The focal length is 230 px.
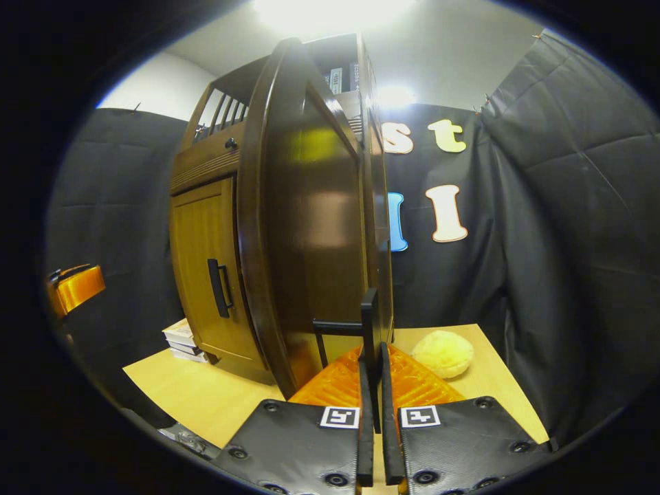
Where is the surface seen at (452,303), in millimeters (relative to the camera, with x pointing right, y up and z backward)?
(629, -336, -989)

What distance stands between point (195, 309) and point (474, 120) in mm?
1704

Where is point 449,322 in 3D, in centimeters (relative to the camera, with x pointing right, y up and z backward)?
(62.5, -45.9, -99.3)

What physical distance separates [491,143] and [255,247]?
1318 millimetres

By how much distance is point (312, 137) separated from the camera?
0.561ft

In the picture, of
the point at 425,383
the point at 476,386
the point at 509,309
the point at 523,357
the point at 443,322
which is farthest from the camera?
the point at 443,322

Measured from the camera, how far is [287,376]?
0.14 meters

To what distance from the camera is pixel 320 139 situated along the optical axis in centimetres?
18.7

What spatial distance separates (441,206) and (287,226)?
41.00 inches

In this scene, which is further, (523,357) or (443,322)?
(443,322)

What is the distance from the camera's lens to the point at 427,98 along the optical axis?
1.05m

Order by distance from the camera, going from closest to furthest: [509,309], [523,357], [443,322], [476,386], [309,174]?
[309,174] < [476,386] < [523,357] < [509,309] < [443,322]

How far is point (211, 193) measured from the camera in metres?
0.45

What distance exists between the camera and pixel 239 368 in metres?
0.58

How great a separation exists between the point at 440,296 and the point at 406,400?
109.9 centimetres

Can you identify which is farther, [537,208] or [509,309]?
[509,309]

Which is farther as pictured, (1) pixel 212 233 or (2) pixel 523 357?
(2) pixel 523 357

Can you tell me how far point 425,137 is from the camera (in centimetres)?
101.7

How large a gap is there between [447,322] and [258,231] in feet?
3.89

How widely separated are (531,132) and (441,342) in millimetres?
912

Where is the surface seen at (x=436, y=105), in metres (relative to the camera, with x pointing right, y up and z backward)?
(0.614, 1.048, -1.018)

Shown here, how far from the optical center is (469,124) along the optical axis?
94.7 centimetres

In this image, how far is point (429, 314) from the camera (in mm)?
1023
